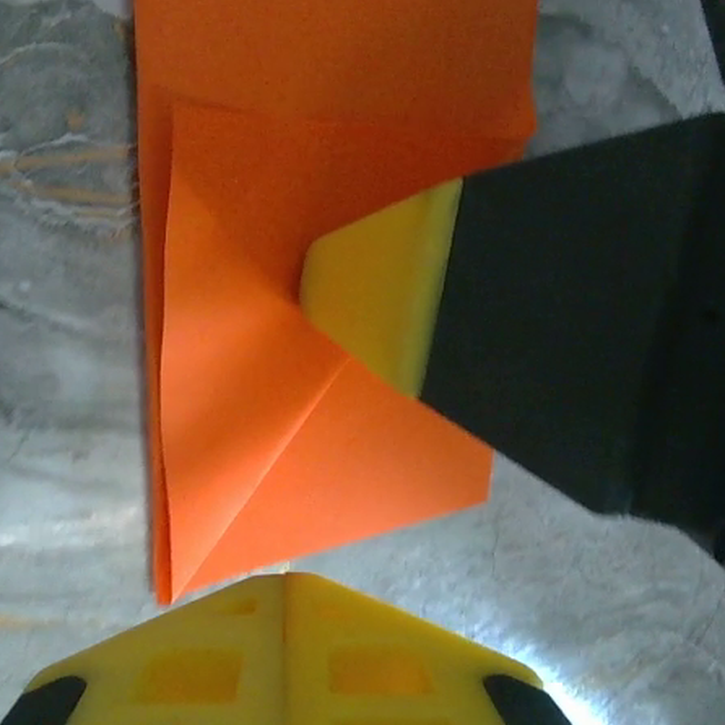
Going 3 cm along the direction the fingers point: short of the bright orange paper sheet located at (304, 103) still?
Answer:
yep
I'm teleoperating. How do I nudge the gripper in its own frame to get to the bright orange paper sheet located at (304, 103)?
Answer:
right 0.4 cm; up 6.5 cm; forward 6.6 cm
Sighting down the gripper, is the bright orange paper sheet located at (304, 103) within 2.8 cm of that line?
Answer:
nope
